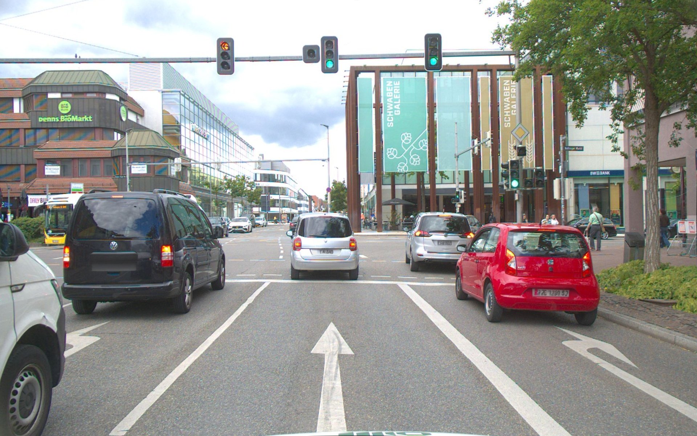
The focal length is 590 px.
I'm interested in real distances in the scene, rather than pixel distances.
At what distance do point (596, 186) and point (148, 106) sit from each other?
53454 mm

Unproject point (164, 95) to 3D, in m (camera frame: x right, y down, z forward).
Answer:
(-24.11, -14.35, 74.36)

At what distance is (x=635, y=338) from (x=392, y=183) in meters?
55.2

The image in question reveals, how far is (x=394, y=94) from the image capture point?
47.7 meters

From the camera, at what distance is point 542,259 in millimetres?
8537

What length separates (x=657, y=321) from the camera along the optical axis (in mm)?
8434

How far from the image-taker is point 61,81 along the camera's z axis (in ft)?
197

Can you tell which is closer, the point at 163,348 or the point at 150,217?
the point at 163,348

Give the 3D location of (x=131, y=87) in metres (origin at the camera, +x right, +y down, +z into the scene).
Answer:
(-28.10, -15.31, 74.15)

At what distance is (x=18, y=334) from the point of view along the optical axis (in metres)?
3.49

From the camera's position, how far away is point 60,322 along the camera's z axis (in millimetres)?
3979

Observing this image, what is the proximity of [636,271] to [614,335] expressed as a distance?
5047 millimetres

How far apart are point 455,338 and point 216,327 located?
10.6 feet

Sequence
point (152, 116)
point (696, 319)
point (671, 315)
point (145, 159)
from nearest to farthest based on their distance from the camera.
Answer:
1. point (696, 319)
2. point (671, 315)
3. point (145, 159)
4. point (152, 116)

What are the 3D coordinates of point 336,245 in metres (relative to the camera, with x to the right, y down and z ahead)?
(-0.40, 0.67, 13.51)

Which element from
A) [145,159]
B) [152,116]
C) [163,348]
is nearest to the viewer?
[163,348]

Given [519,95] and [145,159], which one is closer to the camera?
[519,95]

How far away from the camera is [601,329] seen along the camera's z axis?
847 centimetres

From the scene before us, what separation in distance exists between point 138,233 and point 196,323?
2.92 m

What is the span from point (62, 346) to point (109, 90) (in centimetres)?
6281

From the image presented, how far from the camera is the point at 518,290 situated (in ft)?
27.8

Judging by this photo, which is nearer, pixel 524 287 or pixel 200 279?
pixel 524 287

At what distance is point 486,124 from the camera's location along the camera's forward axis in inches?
1891
